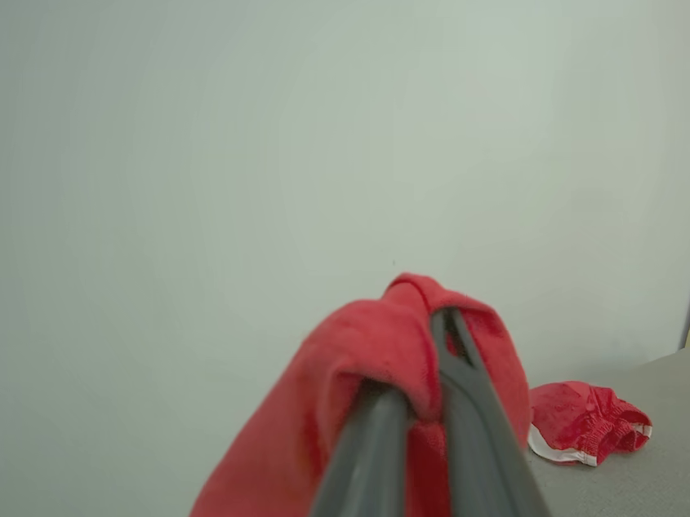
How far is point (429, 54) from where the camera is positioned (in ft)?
2.44

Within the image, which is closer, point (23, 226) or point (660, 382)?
point (23, 226)

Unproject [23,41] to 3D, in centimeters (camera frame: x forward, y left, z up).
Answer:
(52.6, 37.8, 25.7)

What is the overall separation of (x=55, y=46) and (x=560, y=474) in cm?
87.8

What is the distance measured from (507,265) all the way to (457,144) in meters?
0.32

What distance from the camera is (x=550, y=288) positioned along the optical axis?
0.99 m

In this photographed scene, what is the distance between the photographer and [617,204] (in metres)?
1.05

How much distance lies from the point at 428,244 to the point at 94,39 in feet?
1.98

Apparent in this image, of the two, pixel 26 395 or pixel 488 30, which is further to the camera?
pixel 488 30

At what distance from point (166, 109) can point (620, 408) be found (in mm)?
799

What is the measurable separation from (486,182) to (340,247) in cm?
36.8

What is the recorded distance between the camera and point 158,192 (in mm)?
610

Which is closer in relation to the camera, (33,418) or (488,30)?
(33,418)

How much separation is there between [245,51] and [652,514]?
33.51 inches

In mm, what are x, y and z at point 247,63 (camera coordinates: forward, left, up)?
(627, 140, 289)

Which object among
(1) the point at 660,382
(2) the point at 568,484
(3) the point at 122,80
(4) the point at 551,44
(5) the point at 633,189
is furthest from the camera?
(5) the point at 633,189

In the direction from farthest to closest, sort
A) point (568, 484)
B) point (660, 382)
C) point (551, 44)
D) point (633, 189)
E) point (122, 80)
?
point (633, 189) > point (551, 44) > point (660, 382) > point (122, 80) > point (568, 484)

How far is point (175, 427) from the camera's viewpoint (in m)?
0.67

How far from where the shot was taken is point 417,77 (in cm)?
74.0

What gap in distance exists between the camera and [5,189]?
0.54 meters

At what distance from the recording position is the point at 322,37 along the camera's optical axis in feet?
2.17

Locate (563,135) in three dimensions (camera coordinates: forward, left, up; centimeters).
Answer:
(91.5, -53.8, 30.7)

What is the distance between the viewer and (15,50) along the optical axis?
52.5 centimetres
